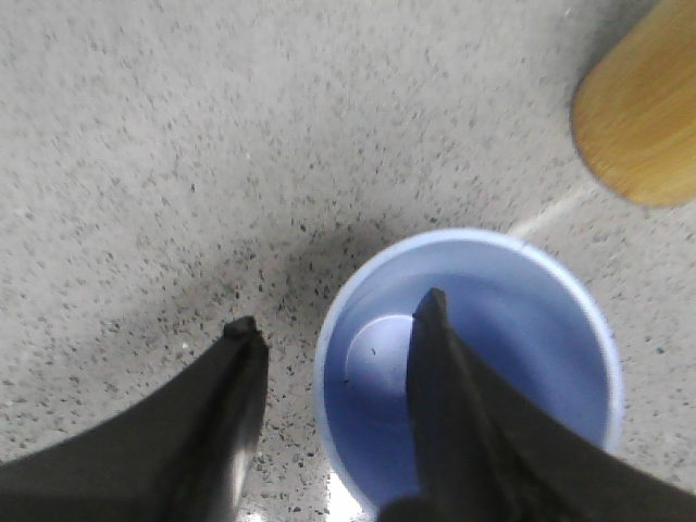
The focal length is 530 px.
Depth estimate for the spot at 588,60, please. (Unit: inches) 10.7 inches
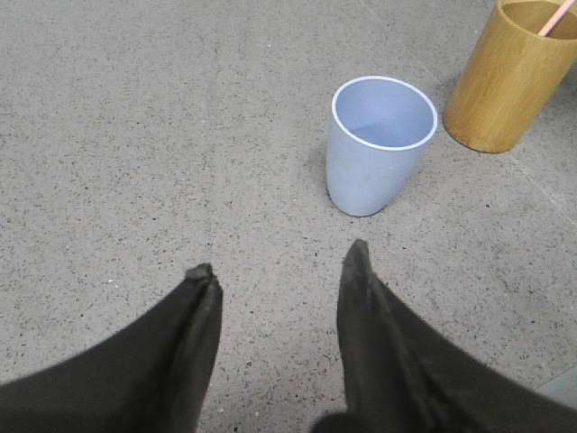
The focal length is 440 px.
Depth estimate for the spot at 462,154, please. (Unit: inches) 17.8 inches
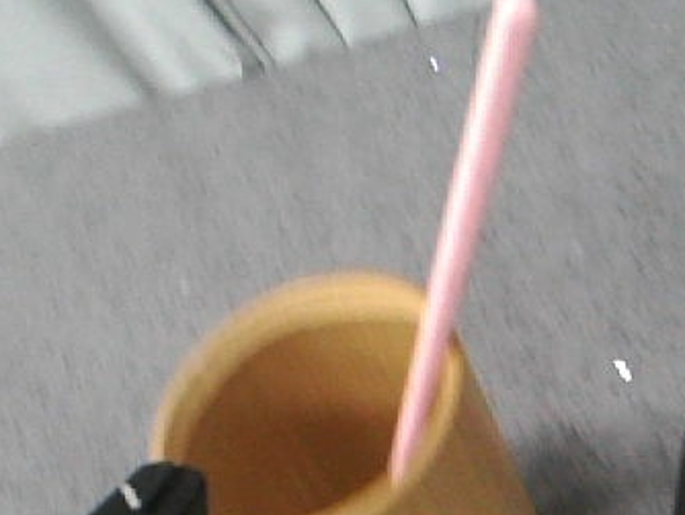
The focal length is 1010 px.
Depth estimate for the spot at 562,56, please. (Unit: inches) 21.8 inches
